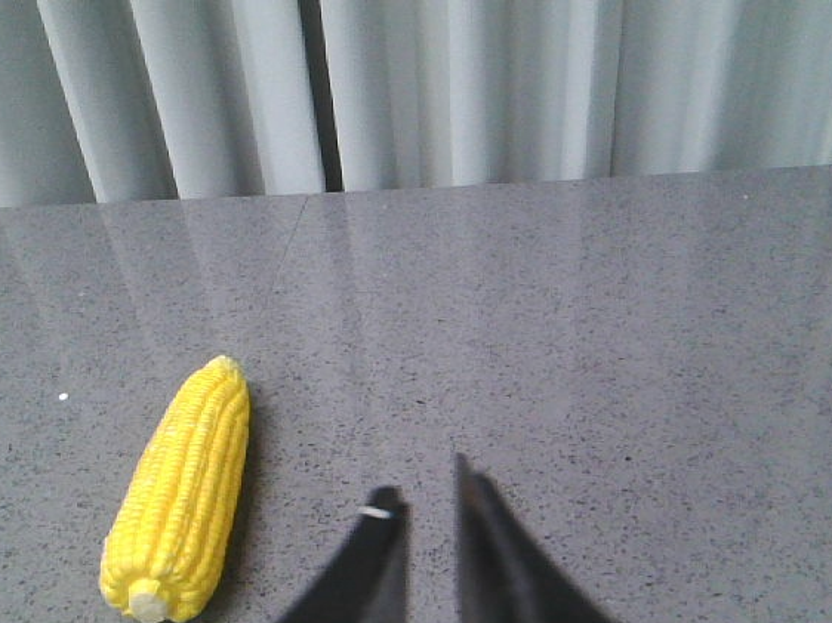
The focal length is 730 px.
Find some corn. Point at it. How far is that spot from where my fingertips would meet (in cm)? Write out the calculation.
Where the fingertips would meet: pixel (440, 537), depth ≈ 11.7 cm
Corn: pixel (165, 543), depth ≈ 30.4 cm
Ahead = object depth − fingertip depth = 30.4 − 11.7 = 18.7 cm
Right of the fingertips ≈ -10.9 cm
Down from the fingertips ≈ 5.3 cm
Total distance = √(ahead² + right² + down²) = √(18.7² + (-10.9)² + 5.3²) = 22.3 cm
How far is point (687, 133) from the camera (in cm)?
74.0
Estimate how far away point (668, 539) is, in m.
0.35
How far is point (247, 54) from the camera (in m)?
0.70
